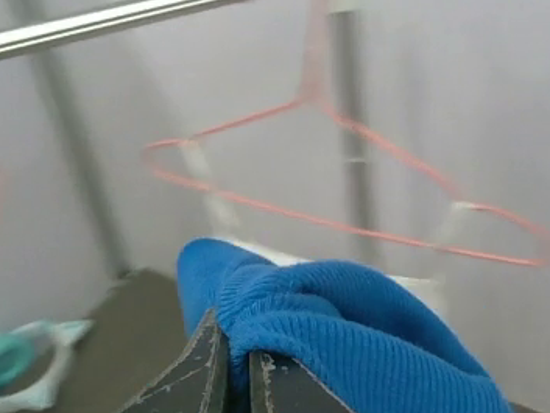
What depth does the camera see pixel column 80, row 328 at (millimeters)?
~947 millimeters
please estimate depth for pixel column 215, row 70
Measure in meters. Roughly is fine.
~0.75 meters
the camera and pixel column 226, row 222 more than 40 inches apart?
no
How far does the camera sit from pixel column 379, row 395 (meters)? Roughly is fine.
~0.12 meters
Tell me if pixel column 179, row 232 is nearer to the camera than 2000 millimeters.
yes
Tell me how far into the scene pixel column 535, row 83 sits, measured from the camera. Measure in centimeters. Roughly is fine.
~55 centimeters
